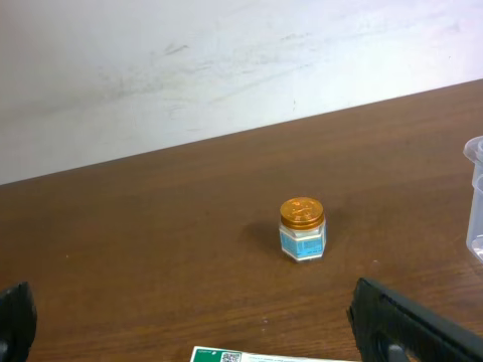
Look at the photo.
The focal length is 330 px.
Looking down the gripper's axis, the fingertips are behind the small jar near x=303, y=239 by 17.7 centimetres.
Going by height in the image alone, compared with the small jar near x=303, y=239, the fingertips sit lower.
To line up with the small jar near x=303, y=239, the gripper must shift right.
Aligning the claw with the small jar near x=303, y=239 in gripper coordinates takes 9.9 centimetres right and 10.9 centimetres down.
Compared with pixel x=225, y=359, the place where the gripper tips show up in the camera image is higher.
